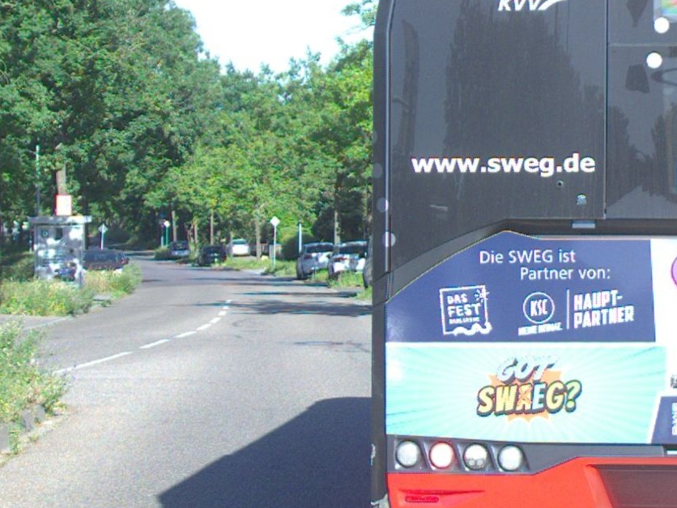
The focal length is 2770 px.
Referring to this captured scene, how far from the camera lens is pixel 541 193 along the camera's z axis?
1064cm

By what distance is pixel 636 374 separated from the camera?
1057 centimetres

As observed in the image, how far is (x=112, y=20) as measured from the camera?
57.2m

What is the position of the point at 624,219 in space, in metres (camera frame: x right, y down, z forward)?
(1.09, -0.13, 10.53)

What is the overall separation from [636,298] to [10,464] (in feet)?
30.5

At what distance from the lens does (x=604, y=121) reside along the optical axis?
34.8 ft

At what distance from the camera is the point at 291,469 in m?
18.9

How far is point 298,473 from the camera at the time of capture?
18.6 meters

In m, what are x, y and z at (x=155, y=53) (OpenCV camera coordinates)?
(-4.36, -4.74, 66.24)

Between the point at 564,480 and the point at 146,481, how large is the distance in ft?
25.1

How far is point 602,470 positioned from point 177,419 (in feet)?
44.9

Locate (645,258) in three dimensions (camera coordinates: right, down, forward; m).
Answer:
(1.17, 0.02, 10.56)

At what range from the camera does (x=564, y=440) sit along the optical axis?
34.7ft

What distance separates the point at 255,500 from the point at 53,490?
1334mm

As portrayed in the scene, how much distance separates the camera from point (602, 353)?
10.6 metres

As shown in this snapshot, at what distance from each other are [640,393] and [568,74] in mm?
1236

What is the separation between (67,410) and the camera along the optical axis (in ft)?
78.2
